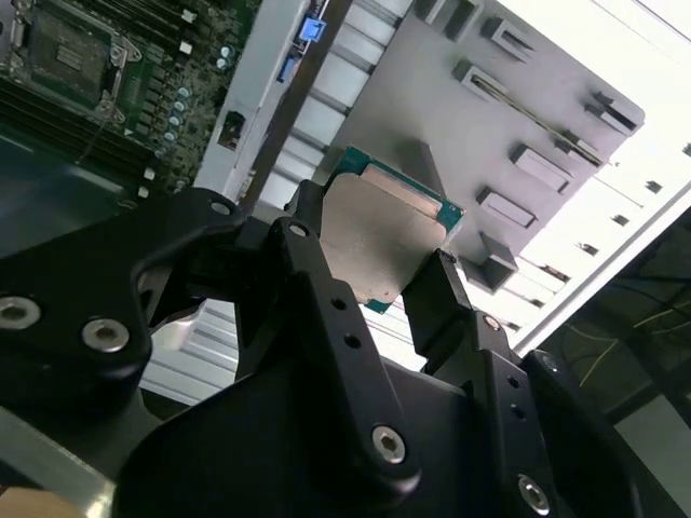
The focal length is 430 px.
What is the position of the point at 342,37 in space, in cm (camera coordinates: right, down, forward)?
(-0.1, -17.6, 34.0)

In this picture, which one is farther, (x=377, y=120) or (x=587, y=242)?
(x=587, y=242)

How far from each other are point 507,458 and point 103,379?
6.4 cm

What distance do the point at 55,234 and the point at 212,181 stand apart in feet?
0.55

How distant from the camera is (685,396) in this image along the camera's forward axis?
4.132 ft

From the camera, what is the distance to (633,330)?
1.50 meters

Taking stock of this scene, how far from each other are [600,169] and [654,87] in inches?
2.95

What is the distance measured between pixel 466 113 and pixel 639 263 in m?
1.29

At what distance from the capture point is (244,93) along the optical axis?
204 mm

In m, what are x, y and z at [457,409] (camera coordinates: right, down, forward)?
(0.023, 0.031, 0.086)

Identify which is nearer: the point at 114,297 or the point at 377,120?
the point at 114,297

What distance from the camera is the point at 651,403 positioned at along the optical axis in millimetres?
1690

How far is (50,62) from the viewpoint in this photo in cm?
33.9

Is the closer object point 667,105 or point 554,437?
point 554,437

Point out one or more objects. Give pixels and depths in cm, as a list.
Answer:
- cpu (383, 231): 14.2 cm

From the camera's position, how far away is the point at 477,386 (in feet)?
0.30

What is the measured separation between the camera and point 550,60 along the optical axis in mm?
338

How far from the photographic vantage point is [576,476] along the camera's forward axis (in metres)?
0.09
